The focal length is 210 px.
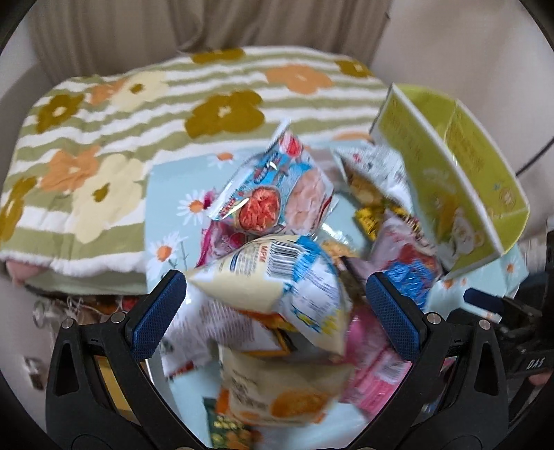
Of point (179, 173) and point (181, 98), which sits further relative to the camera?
point (181, 98)

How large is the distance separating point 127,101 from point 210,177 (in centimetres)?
74.1

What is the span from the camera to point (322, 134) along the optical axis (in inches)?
24.92

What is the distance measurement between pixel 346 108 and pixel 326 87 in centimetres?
15.1

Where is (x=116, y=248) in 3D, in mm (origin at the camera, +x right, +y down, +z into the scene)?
(-357, 78, 373)

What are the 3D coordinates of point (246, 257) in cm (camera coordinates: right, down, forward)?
(-2.1, 3.0, 14.3)

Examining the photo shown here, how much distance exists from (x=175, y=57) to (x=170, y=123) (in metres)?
0.78

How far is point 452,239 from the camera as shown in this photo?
22.1 centimetres

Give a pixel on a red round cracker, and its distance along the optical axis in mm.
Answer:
(274, 194), 184 mm

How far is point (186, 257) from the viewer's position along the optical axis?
23.0 cm

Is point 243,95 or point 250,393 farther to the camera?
point 243,95

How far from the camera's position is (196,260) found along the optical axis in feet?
0.75

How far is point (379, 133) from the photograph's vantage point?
34.3 cm

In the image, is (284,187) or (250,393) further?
(284,187)

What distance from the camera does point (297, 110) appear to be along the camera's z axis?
67.9cm

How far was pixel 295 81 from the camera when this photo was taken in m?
0.77

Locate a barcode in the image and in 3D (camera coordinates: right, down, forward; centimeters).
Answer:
(284, 258), at (0.5, 3.1, 14.3)

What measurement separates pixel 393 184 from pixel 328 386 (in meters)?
0.22

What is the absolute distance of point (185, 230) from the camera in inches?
9.69
